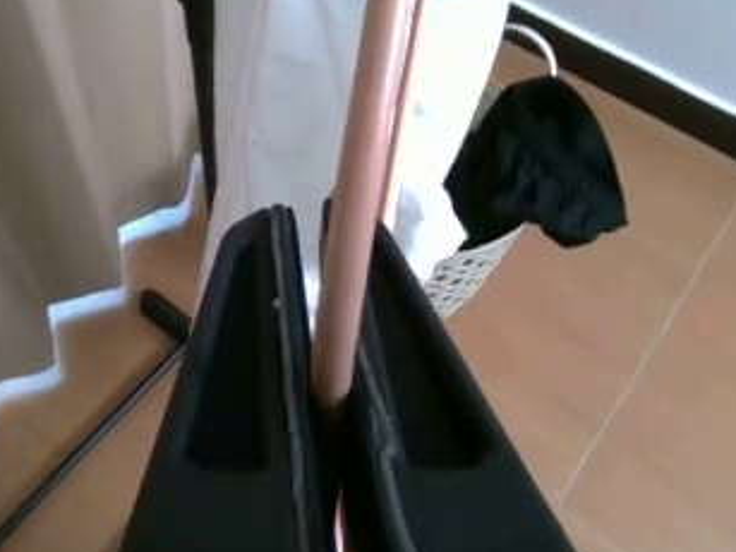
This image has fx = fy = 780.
- How far is the point at (56, 284) from where the picture was taken? Answer in a sentence.
- It's roughly 1.24 meters from the lens.
- what is distance of the point at (670, 130) to the camera
Tell me briefly.
- Estimated at 1.74 meters.
- whether the point at (636, 10) is farther from the viewer than the point at (101, 130)
- Yes.
